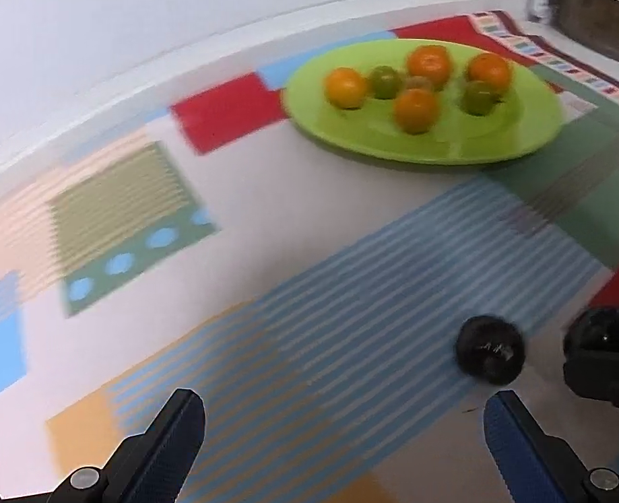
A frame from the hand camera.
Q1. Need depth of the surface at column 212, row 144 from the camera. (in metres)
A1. 0.30 m.

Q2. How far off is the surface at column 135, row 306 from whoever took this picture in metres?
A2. 0.21 m.

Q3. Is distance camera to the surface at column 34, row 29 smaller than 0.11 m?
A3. No.

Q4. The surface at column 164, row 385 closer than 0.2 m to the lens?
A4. Yes.

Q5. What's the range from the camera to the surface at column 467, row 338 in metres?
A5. 0.15 m.

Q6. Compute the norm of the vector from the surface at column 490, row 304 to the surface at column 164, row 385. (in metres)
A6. 0.15 m.

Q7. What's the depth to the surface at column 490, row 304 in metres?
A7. 0.18 m.

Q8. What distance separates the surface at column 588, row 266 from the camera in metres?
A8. 0.18 m.

